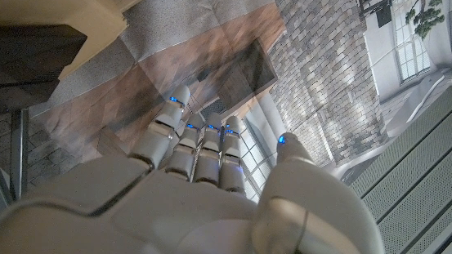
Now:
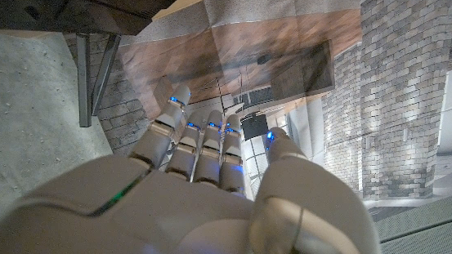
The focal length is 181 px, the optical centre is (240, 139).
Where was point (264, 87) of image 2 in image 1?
[213, 101]
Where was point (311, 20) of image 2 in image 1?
[235, 24]
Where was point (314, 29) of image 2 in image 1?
[241, 32]
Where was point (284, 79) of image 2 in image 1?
[230, 87]
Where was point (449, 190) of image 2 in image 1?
[400, 129]
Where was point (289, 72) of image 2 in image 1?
[232, 78]
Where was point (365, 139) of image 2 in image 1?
[320, 113]
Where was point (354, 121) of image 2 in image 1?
[305, 101]
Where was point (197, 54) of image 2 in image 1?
[132, 93]
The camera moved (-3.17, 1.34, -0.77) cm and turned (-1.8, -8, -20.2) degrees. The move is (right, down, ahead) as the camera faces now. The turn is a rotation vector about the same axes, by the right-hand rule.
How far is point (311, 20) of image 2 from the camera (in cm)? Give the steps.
In image 1: (235, 24)
Lens distortion: small, but non-square pixels can throw off triangulation
Depth ≈ 46.2 cm
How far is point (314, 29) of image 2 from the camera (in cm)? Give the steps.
In image 1: (241, 32)
Lens distortion: small, but non-square pixels can throw off triangulation
Depth ≈ 46.8 cm
